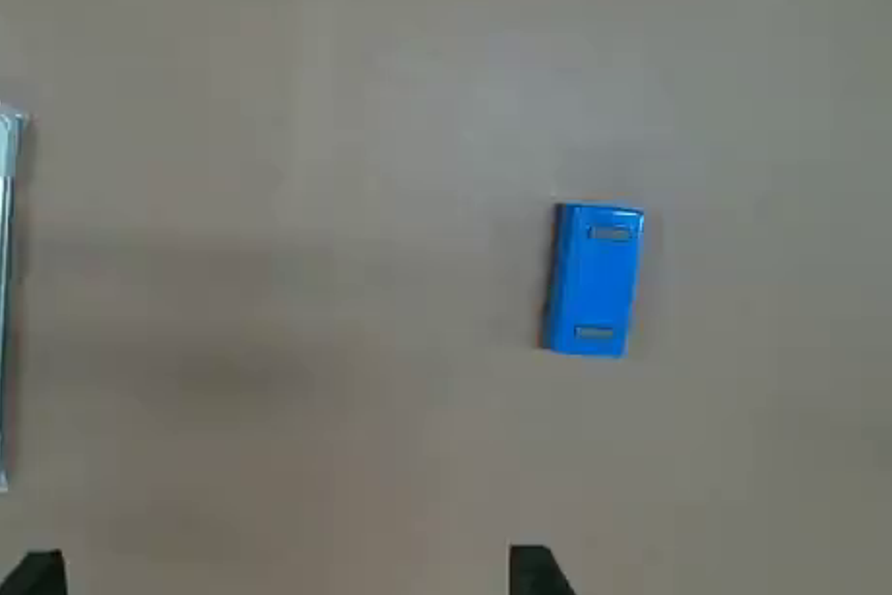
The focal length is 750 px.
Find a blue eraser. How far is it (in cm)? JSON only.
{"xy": [598, 235], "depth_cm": 52.9}
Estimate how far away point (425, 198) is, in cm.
56.3
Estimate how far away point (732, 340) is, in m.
0.569
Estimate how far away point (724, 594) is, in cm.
59.7
